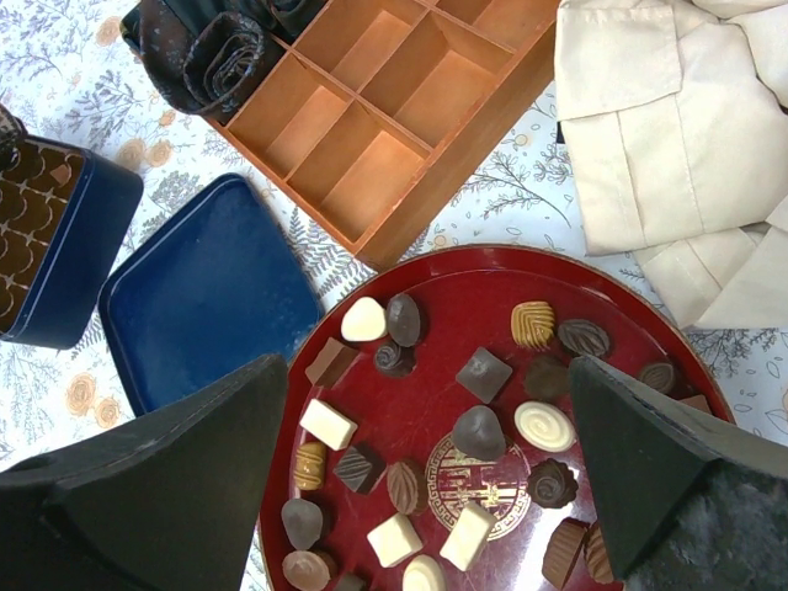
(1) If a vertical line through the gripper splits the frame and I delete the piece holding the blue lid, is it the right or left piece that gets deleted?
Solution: left
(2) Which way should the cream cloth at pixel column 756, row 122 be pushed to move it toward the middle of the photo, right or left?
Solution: left
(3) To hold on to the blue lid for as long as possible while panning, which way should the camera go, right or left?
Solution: left
